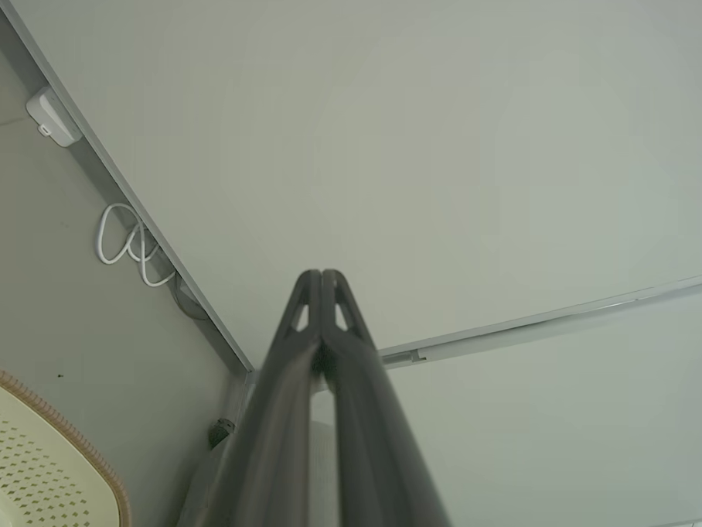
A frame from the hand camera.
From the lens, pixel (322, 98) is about 61.1 centimeters away.
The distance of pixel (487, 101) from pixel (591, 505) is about 134.3 centimeters.
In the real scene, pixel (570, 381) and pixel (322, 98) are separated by 89.1 centimeters, point to point.
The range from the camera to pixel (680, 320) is 84.9 centimeters.
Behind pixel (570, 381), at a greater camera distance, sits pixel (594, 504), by 27.7 centimeters.
